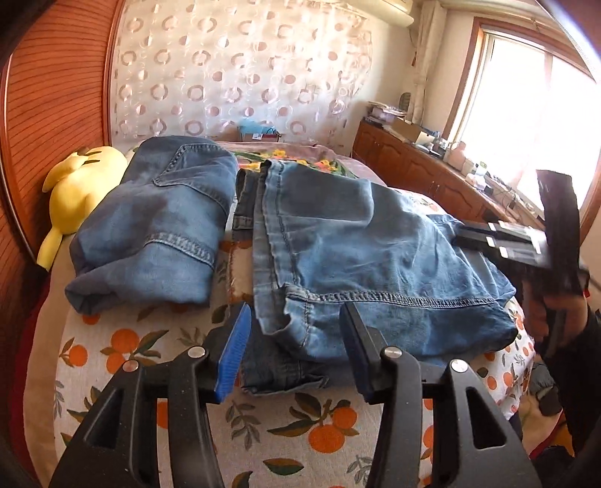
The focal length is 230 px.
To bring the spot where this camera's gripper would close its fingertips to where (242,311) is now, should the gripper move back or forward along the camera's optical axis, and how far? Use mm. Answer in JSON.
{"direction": "back", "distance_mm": 29}

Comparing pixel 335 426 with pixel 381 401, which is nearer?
pixel 381 401

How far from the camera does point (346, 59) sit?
149.3cm

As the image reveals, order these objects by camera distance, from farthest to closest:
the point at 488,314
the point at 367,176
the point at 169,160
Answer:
the point at 367,176
the point at 169,160
the point at 488,314

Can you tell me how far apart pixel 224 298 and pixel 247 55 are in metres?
1.970

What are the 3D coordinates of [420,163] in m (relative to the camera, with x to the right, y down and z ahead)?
(0.949, -0.670, 1.481)

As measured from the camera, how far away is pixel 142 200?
170mm

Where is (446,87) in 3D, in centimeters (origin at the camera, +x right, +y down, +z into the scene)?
(135.8, -147.1, 134.5)

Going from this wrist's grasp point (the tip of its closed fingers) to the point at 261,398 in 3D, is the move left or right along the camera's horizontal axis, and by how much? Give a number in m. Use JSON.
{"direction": "left", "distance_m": 0.024}

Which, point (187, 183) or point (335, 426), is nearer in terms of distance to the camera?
point (335, 426)

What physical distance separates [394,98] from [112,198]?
8.472 feet

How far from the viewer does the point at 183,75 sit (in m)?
1.253

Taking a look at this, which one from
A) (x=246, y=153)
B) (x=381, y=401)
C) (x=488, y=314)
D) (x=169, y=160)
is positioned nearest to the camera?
(x=381, y=401)

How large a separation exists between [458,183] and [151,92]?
7.738ft

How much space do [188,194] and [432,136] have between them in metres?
2.041

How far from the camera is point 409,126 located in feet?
5.057

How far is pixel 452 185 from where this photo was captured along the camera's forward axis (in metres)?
1.256

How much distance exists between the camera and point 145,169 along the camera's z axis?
253 millimetres

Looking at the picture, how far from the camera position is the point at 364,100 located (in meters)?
1.825

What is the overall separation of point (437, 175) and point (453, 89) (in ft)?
3.157

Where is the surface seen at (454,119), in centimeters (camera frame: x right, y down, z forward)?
(136.9, -112.9, 139.4)

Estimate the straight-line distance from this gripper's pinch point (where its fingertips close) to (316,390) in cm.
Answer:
7.4

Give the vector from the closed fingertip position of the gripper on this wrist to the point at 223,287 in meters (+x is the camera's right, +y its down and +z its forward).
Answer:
(-0.065, -0.002, 0.072)

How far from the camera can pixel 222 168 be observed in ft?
0.862

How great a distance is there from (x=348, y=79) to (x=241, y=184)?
83.94 inches

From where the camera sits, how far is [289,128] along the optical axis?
1873mm
